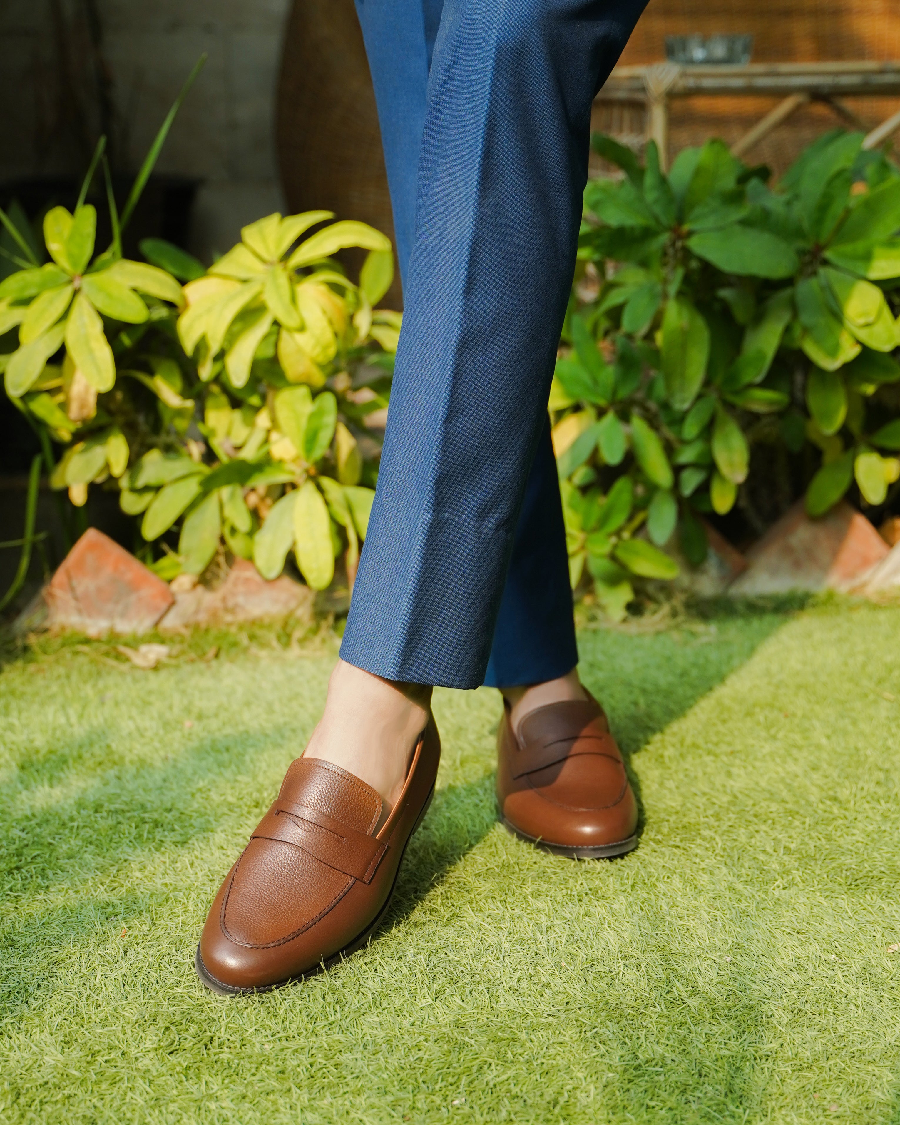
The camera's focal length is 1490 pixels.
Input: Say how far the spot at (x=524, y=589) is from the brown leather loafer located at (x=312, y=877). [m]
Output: Straight line: 0.300 m.
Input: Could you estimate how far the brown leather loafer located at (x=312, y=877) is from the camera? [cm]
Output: 91.2 cm or so.
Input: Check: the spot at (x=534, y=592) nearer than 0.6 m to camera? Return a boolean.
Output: false
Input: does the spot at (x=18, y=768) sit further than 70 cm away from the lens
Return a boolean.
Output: true
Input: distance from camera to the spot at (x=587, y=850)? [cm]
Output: The depth is 103.9 cm.
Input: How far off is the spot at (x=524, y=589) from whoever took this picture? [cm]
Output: 111.4 cm or so.
